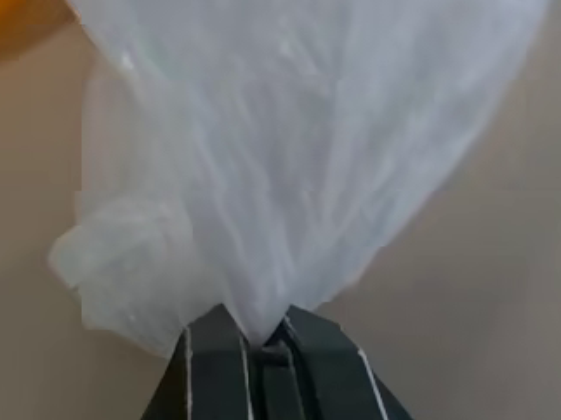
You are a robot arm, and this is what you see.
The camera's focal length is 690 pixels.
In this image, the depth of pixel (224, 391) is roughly 7 cm.
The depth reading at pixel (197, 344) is 7 cm.
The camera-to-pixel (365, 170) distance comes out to 10 cm.
